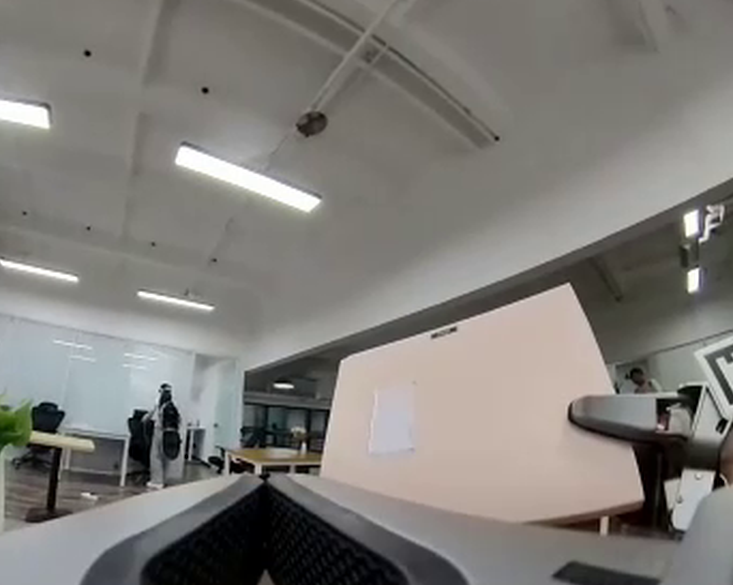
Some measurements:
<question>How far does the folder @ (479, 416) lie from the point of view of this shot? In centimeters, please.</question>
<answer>~32.4 centimeters.</answer>
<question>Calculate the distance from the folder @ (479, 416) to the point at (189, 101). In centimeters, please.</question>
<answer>~320.5 centimeters.</answer>
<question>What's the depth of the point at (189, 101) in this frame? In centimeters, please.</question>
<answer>~237.8 centimeters.</answer>
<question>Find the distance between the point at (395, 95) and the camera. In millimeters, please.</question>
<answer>~2677 millimeters.</answer>
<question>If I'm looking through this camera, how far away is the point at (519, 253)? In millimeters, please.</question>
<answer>~2612 millimeters.</answer>
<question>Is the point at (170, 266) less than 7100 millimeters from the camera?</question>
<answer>Yes.</answer>
